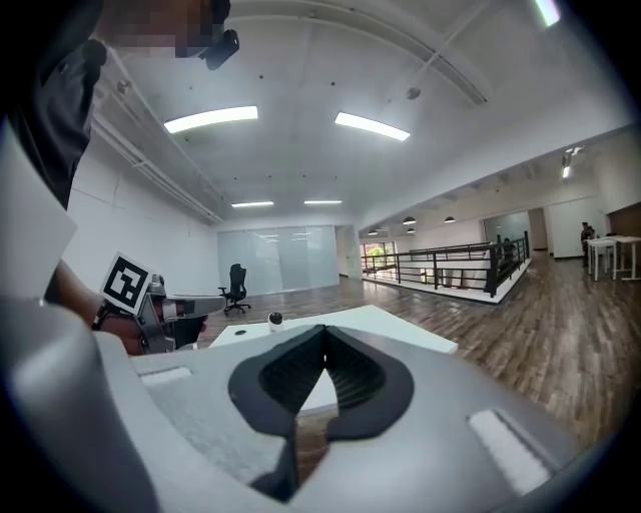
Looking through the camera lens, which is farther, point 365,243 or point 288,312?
point 365,243

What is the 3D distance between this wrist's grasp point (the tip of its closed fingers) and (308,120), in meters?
3.315

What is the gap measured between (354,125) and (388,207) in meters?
2.974

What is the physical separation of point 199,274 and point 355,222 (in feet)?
17.655

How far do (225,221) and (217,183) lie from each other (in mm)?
1345

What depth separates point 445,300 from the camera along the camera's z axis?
7.696 feet

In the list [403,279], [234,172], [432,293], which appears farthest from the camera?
[403,279]

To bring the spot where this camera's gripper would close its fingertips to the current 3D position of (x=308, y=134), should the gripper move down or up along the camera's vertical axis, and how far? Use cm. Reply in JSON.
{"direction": "up", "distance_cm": 247.4}

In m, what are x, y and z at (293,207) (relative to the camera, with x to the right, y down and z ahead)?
(-1.024, -1.592, 5.158)

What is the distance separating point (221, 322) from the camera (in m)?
2.456

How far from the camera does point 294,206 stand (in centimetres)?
516.6

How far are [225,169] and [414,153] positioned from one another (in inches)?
182.43

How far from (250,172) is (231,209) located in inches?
68.02

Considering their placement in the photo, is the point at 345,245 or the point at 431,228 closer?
the point at 431,228

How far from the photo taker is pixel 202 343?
1.665 meters

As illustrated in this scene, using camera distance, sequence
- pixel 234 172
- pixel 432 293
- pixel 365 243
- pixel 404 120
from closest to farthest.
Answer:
1. pixel 404 120
2. pixel 432 293
3. pixel 234 172
4. pixel 365 243

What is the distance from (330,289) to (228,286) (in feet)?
10.884

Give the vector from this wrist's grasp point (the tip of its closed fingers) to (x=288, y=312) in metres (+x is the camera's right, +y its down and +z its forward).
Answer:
(-0.690, 1.150, 2.836)

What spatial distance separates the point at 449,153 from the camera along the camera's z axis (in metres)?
2.193

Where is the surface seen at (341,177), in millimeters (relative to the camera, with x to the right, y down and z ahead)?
(557, -2349, 4430)

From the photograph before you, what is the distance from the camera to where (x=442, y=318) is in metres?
1.764

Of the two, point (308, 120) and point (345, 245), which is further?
point (345, 245)

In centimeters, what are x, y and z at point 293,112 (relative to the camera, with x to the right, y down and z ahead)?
(-50.6, -243.6, 205.2)

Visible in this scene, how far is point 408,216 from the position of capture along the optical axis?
4.990 metres

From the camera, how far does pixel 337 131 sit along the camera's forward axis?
101.94 inches

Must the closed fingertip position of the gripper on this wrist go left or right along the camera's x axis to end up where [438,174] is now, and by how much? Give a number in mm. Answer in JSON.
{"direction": "right", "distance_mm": 2427}

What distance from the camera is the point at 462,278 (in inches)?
107.48
